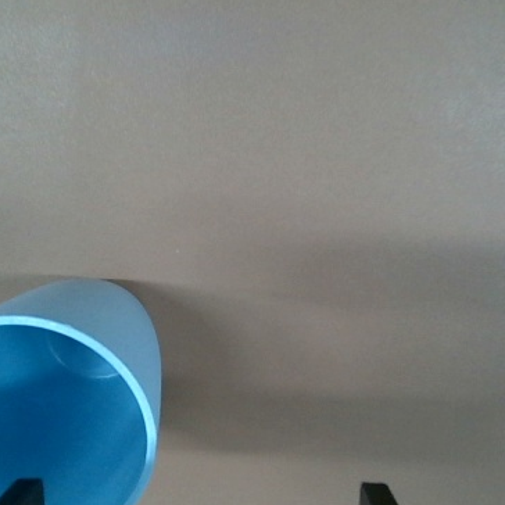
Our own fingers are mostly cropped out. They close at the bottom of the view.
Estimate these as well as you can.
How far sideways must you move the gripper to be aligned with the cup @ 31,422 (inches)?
left by 3.1
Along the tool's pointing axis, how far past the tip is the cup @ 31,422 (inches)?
2.5
